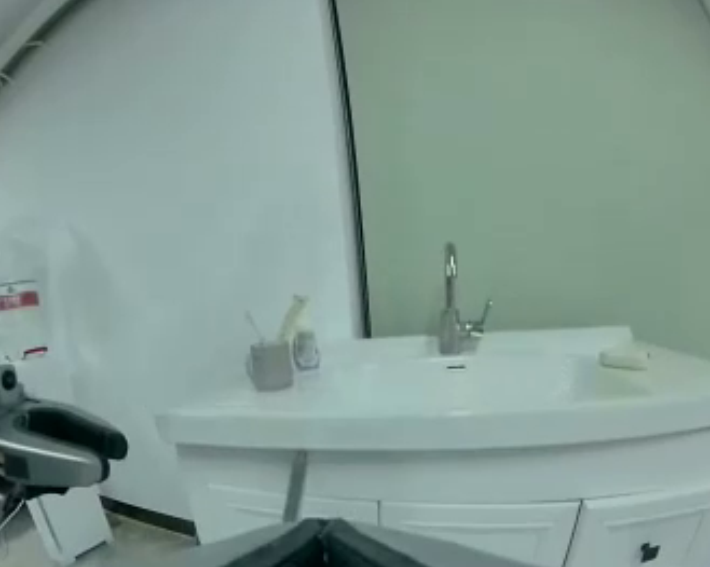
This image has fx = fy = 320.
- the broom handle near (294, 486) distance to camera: 40.4 cm.
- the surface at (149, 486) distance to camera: 104.5 cm.
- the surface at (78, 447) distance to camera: 17.8 cm.
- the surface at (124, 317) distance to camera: 106.5 cm.
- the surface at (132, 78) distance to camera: 108.2 cm.
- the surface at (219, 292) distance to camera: 98.9 cm.
